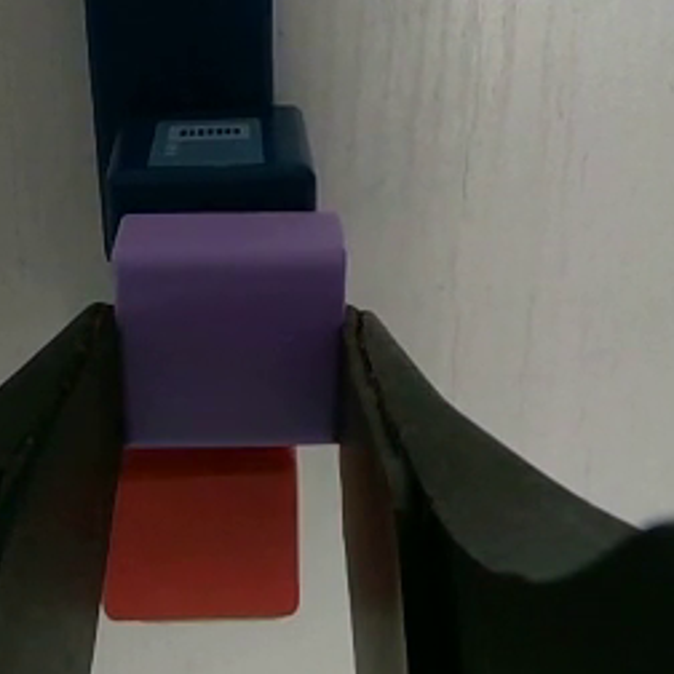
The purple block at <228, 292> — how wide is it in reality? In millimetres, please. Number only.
29
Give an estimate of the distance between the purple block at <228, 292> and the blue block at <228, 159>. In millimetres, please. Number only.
23
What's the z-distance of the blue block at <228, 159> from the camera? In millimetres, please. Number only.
150
